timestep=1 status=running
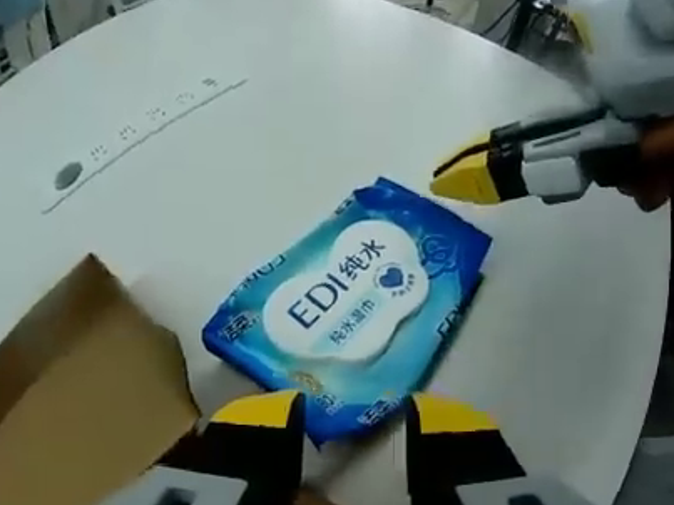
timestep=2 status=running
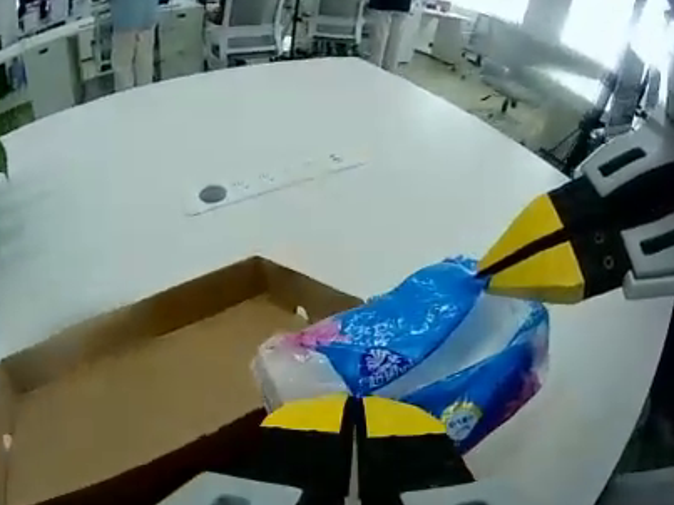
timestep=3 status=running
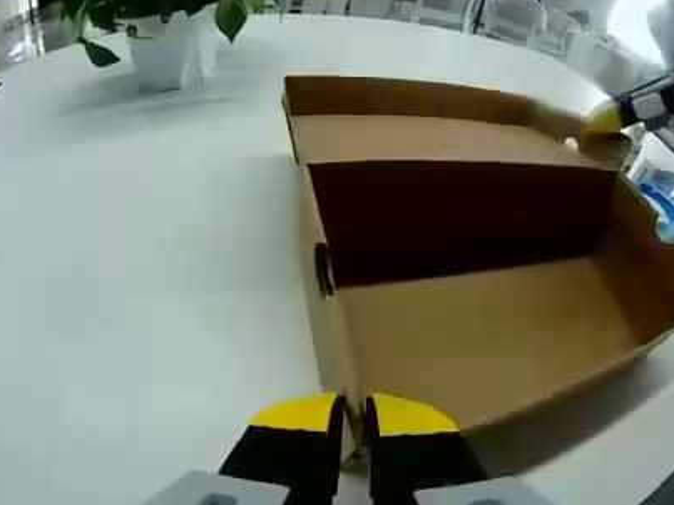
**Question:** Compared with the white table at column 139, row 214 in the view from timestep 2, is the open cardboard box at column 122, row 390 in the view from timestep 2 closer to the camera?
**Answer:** yep

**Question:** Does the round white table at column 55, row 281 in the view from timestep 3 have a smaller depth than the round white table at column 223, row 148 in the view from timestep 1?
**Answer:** yep

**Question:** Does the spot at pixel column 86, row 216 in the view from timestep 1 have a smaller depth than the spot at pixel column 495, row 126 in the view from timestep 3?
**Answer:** yep

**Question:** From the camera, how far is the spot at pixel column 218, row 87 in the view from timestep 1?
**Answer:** approx. 39 centimeters

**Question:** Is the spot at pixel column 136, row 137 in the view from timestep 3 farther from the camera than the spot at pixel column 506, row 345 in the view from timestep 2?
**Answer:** yep

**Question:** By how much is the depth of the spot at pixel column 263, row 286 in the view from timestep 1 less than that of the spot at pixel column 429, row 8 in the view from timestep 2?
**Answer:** 332 centimeters

